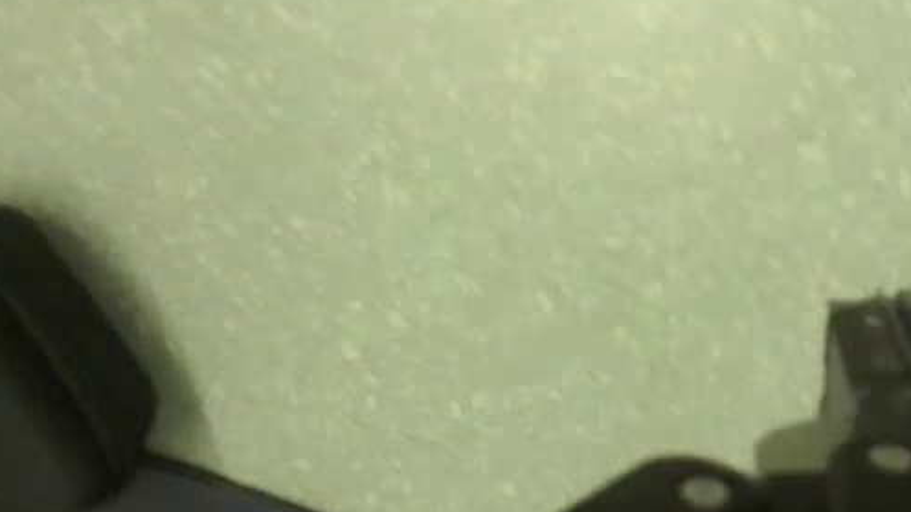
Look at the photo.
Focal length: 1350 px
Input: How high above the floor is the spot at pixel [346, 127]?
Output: 0 centimeters
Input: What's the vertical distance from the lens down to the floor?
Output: 34 centimeters
